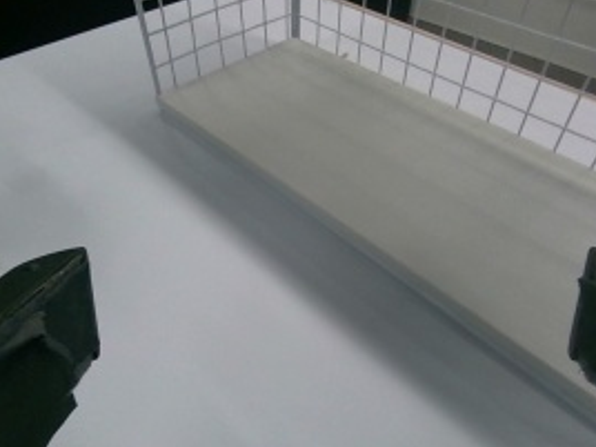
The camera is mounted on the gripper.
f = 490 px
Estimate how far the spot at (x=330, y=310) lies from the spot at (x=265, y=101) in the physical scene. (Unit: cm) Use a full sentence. The distance of the spot at (x=265, y=101) from the spot at (x=330, y=310) is about 19.0 cm.
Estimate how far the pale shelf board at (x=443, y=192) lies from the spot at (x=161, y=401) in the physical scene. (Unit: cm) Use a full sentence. The distance of the spot at (x=161, y=401) from the pale shelf board at (x=443, y=192) is about 20.2 cm.
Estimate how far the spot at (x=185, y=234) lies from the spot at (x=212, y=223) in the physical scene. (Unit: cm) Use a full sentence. The distance of the spot at (x=212, y=223) from the spot at (x=185, y=234) is about 1.8 cm.
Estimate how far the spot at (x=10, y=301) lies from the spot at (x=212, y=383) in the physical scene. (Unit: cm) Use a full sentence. The distance of the spot at (x=212, y=383) from the spot at (x=10, y=301) is about 17.8 cm.
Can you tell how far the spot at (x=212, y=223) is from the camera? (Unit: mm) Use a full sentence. The camera sees the spot at (x=212, y=223) at a depth of 307 mm.
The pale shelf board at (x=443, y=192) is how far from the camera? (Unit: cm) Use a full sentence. The distance from the camera to the pale shelf board at (x=443, y=192) is 30.2 cm.
